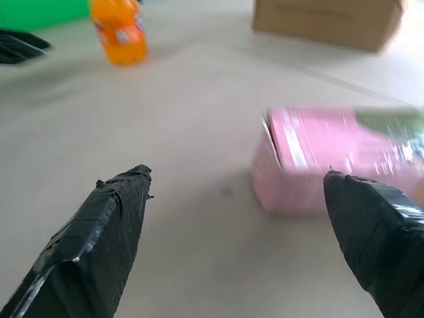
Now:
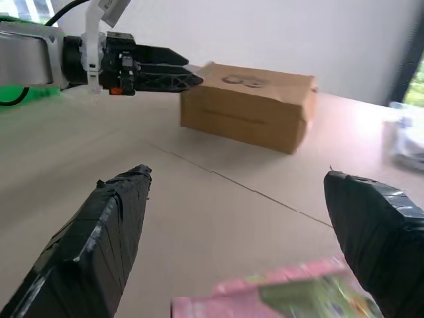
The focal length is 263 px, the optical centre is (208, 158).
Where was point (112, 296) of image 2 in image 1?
on the gripper
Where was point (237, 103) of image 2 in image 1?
out of view
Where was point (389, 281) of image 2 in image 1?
on the gripper
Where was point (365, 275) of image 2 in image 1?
on the gripper
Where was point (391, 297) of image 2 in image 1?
on the gripper
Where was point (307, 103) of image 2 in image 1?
out of view
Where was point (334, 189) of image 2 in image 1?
on the gripper
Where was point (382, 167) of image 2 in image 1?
out of view
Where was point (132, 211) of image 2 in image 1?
on the gripper
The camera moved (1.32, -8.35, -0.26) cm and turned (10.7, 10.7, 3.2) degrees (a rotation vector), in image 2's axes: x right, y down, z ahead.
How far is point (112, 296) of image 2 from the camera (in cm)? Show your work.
Match in image 1: it moves with the camera, so can't triangulate
Depth ≈ 6.6 cm
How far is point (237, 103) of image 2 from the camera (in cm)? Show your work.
Match in image 1: out of view, so can't triangulate
Depth ≈ 39.3 cm
